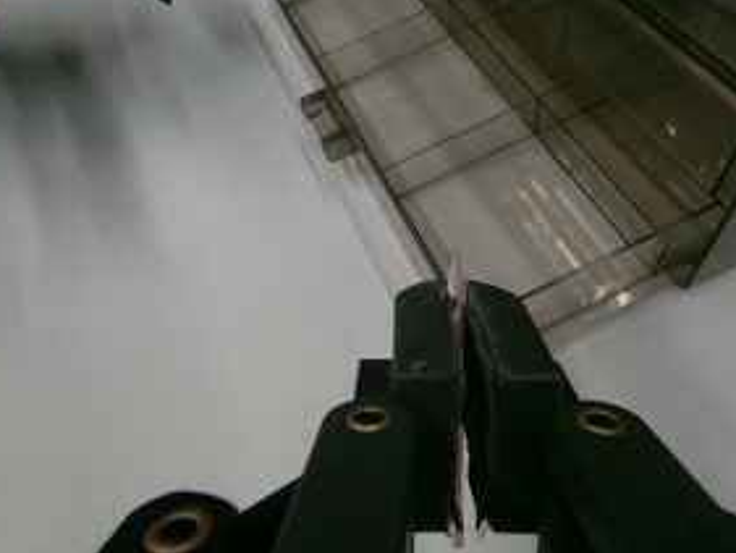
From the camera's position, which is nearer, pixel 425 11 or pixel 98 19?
pixel 425 11

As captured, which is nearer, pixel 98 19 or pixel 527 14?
pixel 527 14

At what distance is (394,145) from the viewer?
231 mm

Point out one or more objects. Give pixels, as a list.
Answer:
- thin pale card (451,276)

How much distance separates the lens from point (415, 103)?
0.241m

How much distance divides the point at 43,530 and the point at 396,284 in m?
0.132

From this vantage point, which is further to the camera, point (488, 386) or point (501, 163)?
point (501, 163)

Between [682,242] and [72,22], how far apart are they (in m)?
0.332

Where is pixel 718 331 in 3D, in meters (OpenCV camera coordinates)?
(0.107, 0.017, 0.167)

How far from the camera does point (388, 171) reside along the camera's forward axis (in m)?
0.223

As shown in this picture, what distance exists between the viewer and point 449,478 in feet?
0.243

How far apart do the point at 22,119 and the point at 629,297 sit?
0.286 m

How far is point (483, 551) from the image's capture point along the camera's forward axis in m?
0.147

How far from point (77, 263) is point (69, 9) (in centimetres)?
18.9

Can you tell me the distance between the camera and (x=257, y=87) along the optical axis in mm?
267

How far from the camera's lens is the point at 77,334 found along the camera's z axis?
21.0 cm

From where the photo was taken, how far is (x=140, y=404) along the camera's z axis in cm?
19.0

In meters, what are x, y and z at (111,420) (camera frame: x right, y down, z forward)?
(-0.084, 0.047, 0.189)
